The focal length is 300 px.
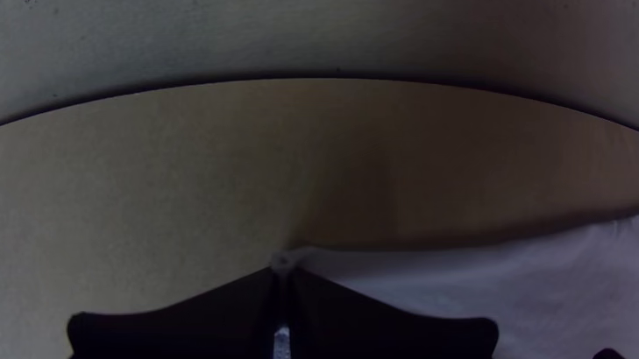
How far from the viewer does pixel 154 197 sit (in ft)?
0.44

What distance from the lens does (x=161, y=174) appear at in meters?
0.14

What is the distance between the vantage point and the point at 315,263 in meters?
0.12

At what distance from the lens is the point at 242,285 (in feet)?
0.25

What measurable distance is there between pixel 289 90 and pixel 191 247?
0.09 metres

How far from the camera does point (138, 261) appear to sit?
124 mm

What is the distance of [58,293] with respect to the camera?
0.11m

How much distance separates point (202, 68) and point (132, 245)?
107 millimetres

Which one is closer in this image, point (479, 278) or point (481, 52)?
point (479, 278)

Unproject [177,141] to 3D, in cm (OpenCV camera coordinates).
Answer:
(-7.3, -2.1, 14.4)

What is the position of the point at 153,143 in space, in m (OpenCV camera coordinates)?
(-0.087, -0.020, 0.143)

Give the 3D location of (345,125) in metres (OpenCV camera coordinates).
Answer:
(0.013, -0.027, 0.149)

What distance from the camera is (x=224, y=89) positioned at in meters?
0.15

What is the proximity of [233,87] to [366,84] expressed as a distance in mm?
71

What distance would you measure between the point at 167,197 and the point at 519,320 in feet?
0.63

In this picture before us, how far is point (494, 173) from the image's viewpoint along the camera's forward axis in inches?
5.72

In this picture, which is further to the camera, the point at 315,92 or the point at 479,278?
the point at 315,92

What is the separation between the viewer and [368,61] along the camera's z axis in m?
0.16

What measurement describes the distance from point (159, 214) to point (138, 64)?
0.09m

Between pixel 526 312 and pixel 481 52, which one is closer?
pixel 526 312

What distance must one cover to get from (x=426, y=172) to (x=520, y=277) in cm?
7.7
